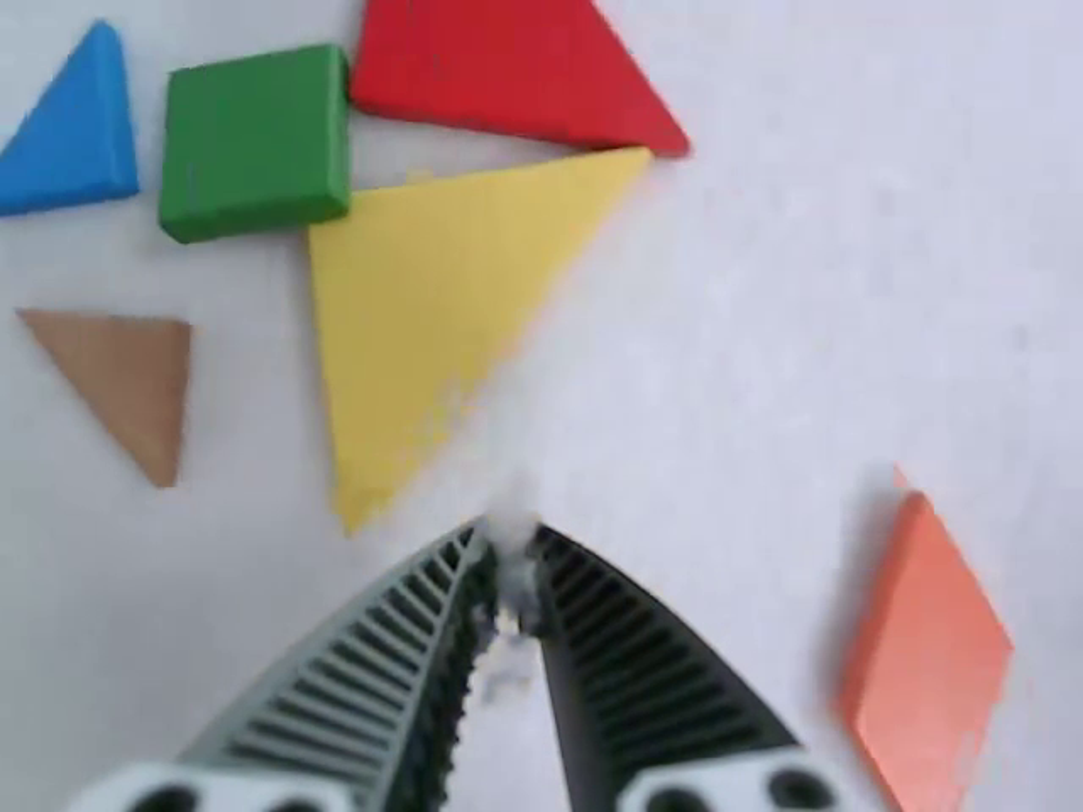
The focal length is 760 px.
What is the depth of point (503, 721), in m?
0.156
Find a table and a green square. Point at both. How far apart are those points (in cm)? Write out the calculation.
Table: at (813, 252), depth ~ 14.8 cm
Green square: at (256, 137), depth ~ 14.1 cm
Offset across the image ~ 10.7 cm
Depth offset = 14.8 - 14.1 = 0.7 cm
Distance = sqrt(offset across the image**2 + depth offset**2) = sqrt(10.7**2 + 0.7**2) = 10.7 cm
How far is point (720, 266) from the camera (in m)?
0.149
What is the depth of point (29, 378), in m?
0.164
